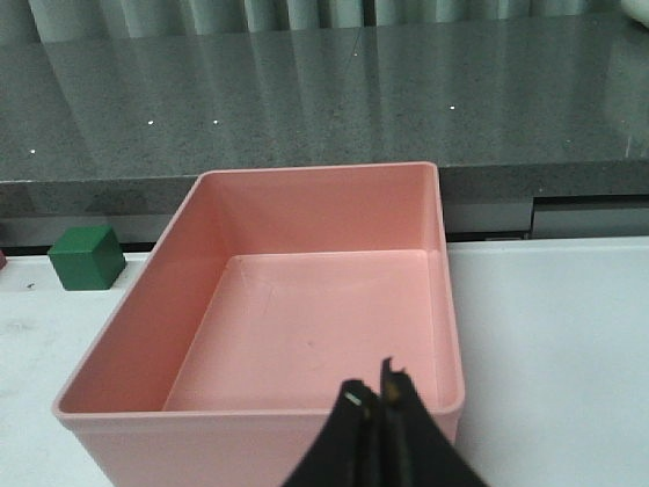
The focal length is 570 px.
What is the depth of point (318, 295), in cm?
56.7
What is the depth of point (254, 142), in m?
0.67
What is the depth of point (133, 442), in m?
0.34
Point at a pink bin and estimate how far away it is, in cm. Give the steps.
Pixel: (261, 464)
Endpoints: (93, 345), (457, 329)
Apparent span = sqrt((457 - 93)^2 + (345 - 329)^2) = 364 px
Physical span ≈ 24.0 cm
Distance from the camera = focal length * physical span / apparent span = 570 * 24.0 / 364 = 37.6 cm
